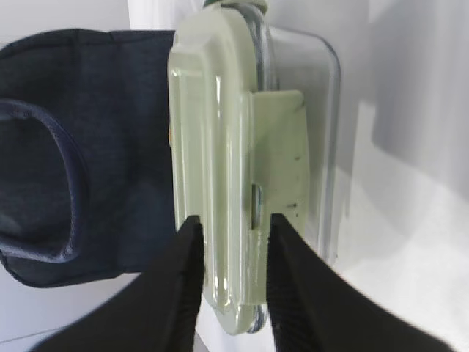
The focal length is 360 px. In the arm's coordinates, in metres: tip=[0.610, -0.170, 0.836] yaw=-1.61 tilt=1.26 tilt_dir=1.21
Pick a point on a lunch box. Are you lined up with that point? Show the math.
Lunch box: pixel (219, 147)
Spot straight below the gripper: (386, 219)
Offset right in the image ≈ -0.023 m
Offset up in the image ≈ 0.028 m
Image right, in the arm's axes = (cos(yaw), sin(yaw)) = (cos(-1.61), sin(-1.61)) = (-0.039, -0.999)
Image up, in the arm's axes = (-sin(yaw), cos(yaw)) = (0.999, -0.039)
Move = offset right * image right + offset up * image up = -0.023 * (-0.039, -0.999) + 0.028 * (0.999, -0.039) = (0.029, 0.022) m
Goal = tip + move = (0.610, -0.170) + (0.029, 0.022) = (0.639, -0.148) m
Length of the move = sqrt(0.029^2 + 0.022^2) = 0.036 m
Lined up (within 0.02 m)? 0.036 >= 0.02, so no
